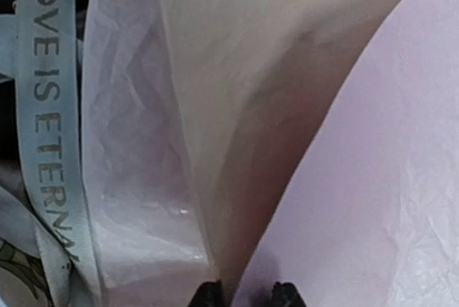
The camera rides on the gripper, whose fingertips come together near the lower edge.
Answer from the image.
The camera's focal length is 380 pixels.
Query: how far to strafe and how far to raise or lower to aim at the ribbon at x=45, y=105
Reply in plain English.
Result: The move is 77 mm to the left and 33 mm up.
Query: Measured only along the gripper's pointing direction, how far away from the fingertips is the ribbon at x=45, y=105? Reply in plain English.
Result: Roughly 55 mm ahead of the tips.
